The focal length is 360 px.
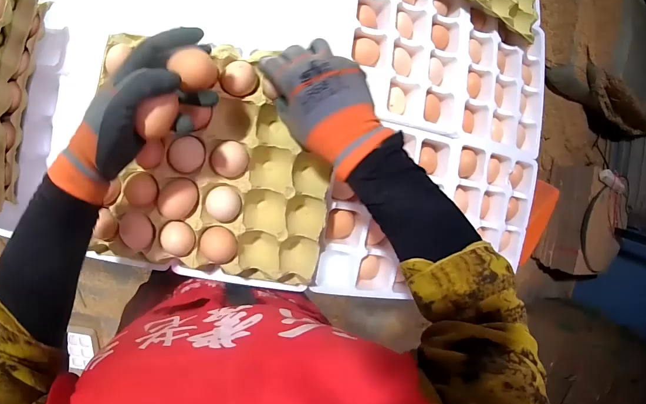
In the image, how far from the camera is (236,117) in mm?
411

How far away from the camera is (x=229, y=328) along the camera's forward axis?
263 millimetres

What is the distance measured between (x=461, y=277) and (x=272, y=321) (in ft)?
0.529

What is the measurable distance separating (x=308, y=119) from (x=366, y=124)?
51 mm

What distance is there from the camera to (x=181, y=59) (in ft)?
0.955

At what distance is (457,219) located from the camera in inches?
12.71

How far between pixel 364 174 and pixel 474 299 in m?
0.146

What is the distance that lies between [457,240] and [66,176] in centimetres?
33.9

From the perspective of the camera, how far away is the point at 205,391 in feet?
0.602

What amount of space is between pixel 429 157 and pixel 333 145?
266 millimetres

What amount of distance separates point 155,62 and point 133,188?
161 mm

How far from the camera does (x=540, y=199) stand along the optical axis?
1649 mm

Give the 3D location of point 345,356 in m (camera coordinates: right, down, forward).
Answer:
(0.018, 0.109, 0.241)

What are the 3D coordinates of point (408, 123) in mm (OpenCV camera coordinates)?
(119, -107, 481)

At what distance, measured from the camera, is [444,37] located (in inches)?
19.98

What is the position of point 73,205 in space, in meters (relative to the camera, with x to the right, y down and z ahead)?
(-0.215, 0.004, 0.259)

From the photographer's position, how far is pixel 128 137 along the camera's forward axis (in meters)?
0.265

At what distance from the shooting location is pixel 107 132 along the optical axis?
24.3 cm
